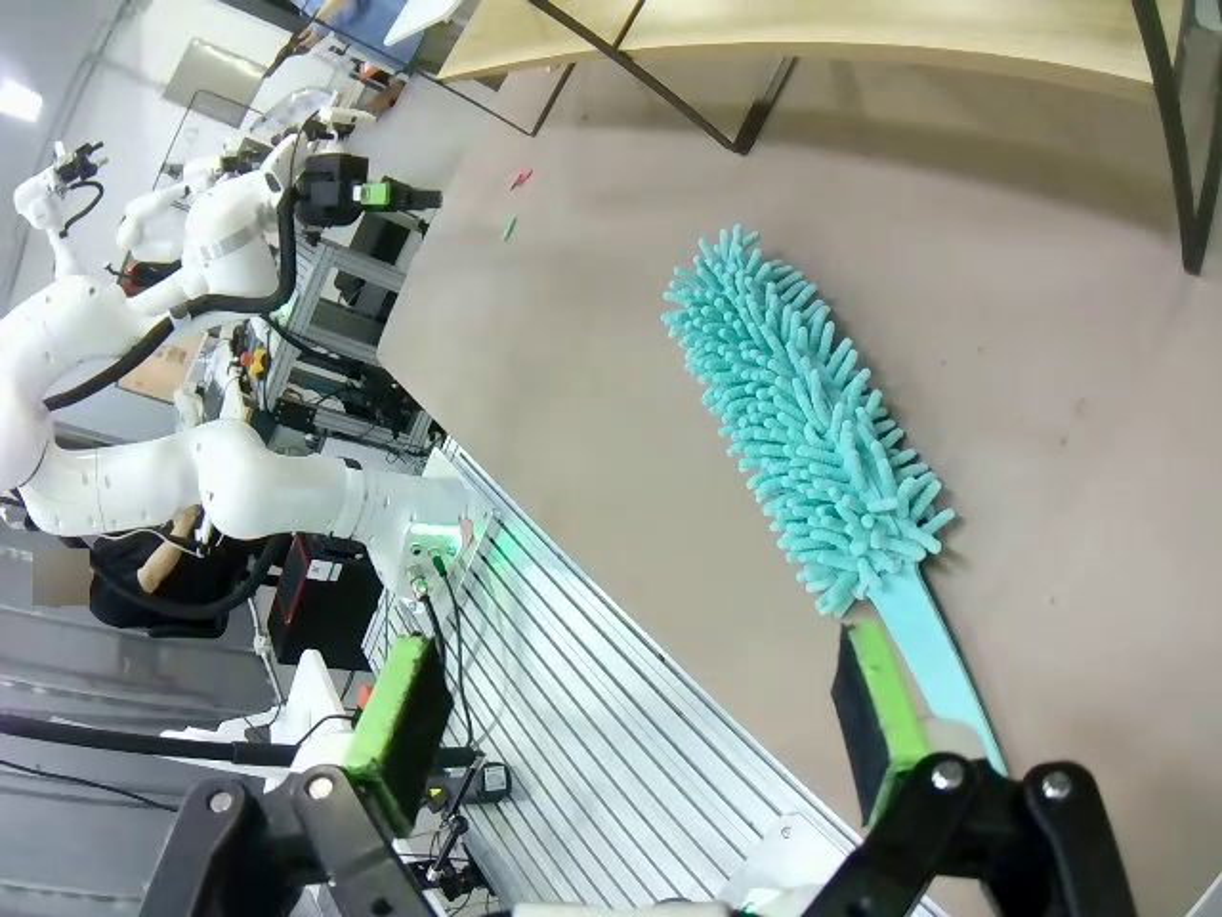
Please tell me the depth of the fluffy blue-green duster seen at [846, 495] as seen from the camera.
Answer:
About 0.398 meters from the camera.
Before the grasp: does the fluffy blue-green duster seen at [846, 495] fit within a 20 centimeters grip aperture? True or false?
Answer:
True.
